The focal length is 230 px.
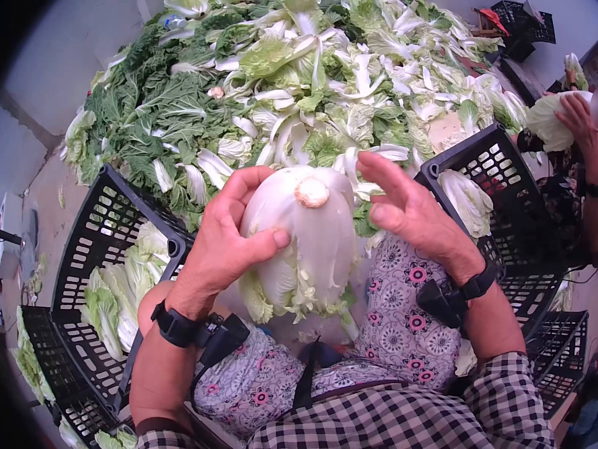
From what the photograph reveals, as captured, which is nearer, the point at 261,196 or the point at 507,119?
the point at 261,196

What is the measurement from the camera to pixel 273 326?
0.585 metres

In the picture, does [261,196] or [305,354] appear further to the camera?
[305,354]

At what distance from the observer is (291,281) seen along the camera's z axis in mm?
236

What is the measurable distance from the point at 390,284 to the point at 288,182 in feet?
0.678

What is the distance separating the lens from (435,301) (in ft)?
0.685

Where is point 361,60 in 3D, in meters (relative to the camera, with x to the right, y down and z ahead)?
(0.179, -0.524, 0.576)

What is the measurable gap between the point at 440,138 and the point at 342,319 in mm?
692

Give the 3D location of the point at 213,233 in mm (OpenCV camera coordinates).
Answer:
(-72, 7, 185)

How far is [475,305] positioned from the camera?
7.77 inches

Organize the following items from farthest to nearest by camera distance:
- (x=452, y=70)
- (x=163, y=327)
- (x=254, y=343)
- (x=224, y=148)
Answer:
(x=452, y=70)
(x=224, y=148)
(x=254, y=343)
(x=163, y=327)

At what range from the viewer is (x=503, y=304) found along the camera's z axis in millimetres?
182

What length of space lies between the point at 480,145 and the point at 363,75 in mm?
408

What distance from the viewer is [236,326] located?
0.704ft

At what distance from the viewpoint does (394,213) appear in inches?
7.89

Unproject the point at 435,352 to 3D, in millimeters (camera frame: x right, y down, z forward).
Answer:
(179, 174, 233)

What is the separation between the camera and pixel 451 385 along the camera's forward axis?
0.243 metres

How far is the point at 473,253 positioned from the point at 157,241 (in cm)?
65.7

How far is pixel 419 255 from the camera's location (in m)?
0.256

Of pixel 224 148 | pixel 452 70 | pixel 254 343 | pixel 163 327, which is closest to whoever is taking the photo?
pixel 163 327

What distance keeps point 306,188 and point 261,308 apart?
0.181 m

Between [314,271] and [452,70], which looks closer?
[314,271]

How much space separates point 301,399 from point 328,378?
54 millimetres
